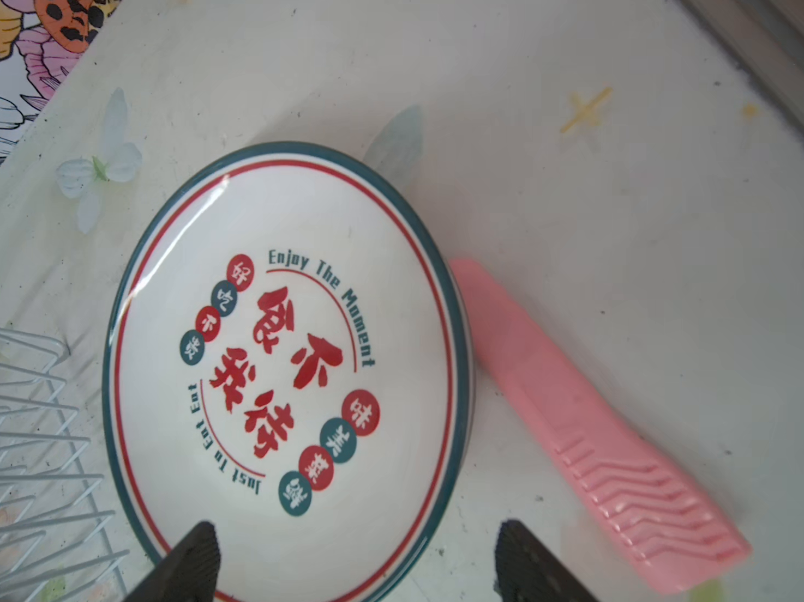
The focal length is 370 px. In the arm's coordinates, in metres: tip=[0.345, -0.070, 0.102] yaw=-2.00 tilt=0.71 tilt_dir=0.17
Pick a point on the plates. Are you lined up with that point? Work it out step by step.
Plates: at (292, 354)
Spot straight below the gripper: (408, 489)
Error right in the image: about -0.062 m
Error up in the image: about 0.049 m
Image right, in the arm's axes = (cos(yaw), sin(yaw)) = (cos(-2.00), sin(-2.00)) = (-0.416, -0.909)
Image up, in the arm's axes = (-sin(yaw), cos(yaw)) = (0.909, -0.416)
Move = error right * image right + error up * image up = -0.062 * (-0.416, -0.909) + 0.049 * (0.909, -0.416) = (0.070, 0.036) m
Goal = tip + move = (0.345, -0.070) + (0.070, 0.036) = (0.415, -0.034) m
Length of the move = sqrt(0.070^2 + 0.036^2) = 0.079 m
Lined up (within 0.02 m)? 0.079 >= 0.02, so no
